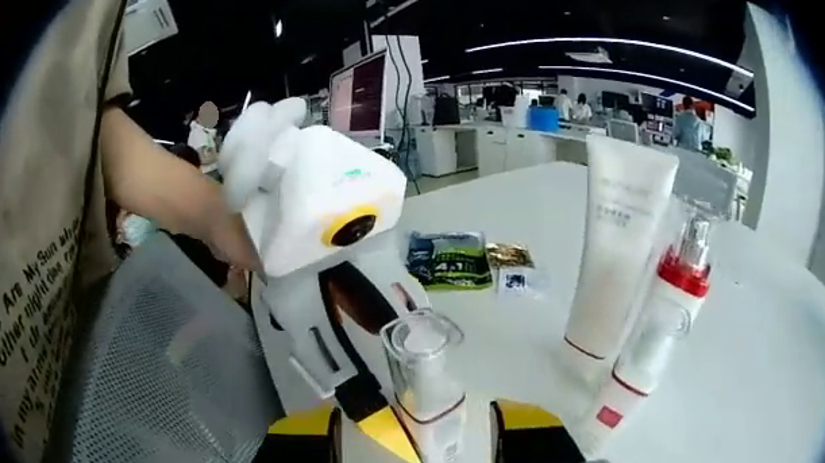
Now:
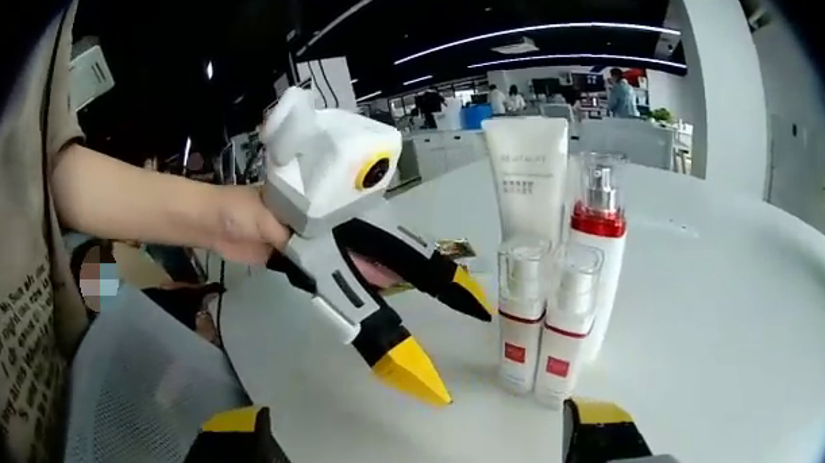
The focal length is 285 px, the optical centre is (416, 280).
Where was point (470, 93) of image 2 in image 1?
[538, 94]
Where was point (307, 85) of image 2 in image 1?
[378, 58]
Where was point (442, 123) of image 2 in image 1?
[508, 118]
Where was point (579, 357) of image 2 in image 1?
[632, 412]
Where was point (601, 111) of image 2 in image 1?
[665, 137]
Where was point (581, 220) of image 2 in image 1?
[668, 269]
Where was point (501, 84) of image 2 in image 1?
[571, 90]
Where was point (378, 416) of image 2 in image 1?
hidden
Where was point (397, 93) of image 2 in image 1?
[465, 81]
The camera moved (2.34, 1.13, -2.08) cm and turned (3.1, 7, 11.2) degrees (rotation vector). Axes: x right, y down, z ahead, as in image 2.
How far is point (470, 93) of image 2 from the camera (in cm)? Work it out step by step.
Same point in image 1: (538, 94)
Lens distortion: too large to triangulate
Depth by eye ≈ 440.9 cm
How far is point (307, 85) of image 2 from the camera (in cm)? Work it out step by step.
Same point in image 1: (378, 58)
Lens distortion: too large to triangulate
Depth by eye ≈ 51.0 cm
